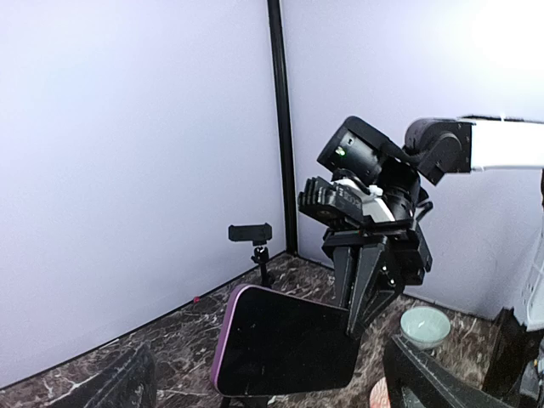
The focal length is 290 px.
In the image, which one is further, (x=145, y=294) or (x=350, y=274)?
(x=145, y=294)

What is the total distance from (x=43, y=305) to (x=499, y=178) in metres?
1.062

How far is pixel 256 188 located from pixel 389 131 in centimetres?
42.8

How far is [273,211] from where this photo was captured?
0.966m

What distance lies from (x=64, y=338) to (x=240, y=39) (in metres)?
0.927

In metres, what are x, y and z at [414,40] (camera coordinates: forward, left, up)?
(0.554, -0.354, 0.391)

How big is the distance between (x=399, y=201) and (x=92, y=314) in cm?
69.0

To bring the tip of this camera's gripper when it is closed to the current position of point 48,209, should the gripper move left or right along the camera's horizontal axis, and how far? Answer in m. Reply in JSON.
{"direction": "left", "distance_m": 0.455}

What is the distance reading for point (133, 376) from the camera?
0.073 meters

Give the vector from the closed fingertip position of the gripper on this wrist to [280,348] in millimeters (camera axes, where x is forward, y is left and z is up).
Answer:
(81, -7, -39)

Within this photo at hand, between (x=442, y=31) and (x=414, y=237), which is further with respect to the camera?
(x=442, y=31)

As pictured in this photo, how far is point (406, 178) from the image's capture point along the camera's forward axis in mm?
292

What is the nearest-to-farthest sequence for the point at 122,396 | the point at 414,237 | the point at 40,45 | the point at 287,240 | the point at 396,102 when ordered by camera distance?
1. the point at 122,396
2. the point at 414,237
3. the point at 40,45
4. the point at 396,102
5. the point at 287,240

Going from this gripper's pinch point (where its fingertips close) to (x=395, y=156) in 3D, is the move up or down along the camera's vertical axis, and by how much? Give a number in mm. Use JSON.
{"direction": "up", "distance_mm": 105}

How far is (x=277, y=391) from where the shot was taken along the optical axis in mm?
169

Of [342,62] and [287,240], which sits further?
[287,240]

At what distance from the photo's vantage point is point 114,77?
54.4 centimetres

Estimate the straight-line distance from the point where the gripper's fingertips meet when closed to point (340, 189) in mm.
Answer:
144

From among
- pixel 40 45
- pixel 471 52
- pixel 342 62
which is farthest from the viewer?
pixel 342 62

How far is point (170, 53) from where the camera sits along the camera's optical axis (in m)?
0.623

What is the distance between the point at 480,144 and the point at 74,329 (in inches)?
32.93

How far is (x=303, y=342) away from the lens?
0.186 metres

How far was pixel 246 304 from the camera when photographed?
0.163m

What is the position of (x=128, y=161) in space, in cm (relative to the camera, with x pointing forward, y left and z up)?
(61.0, 31.0, 9.8)

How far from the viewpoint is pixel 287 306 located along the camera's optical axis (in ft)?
0.590

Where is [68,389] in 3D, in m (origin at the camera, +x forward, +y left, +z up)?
(0.438, 0.422, -0.395)

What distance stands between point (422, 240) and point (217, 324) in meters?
0.564
